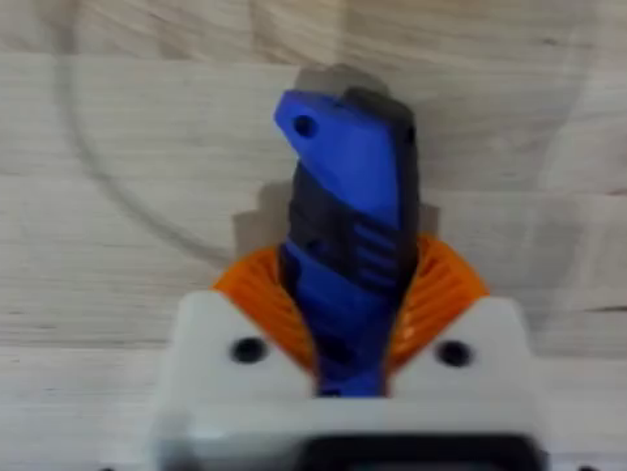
Input: Distance to the surface at (28, 190) exceeds distance to the surface at (331, 208) by how much (metres)?
Output: approximately 0.028 m
Input: Q: distance between the surface at (28, 190) and the surface at (331, 208) (metres)?
Output: approximately 0.122 m
Input: Does the surface at (346, 230) lie beyond 0.07 m of the camera? (Y/N)
Output: Y
Input: Let me check the distance from the surface at (85, 100) to the surface at (352, 228). [metres]
Output: approximately 0.106 m
Input: Estimate the real-world distance between the surface at (346, 230) and the surface at (371, 220). [metres]
Output: approximately 0.009 m
Input: Where along the depth axis is the surface at (371, 220), counting from the camera (metres)?
Output: approximately 0.163 m
Input: Compute the depth of the surface at (352, 228) in camera coordinates. [metres]
Output: approximately 0.165 m
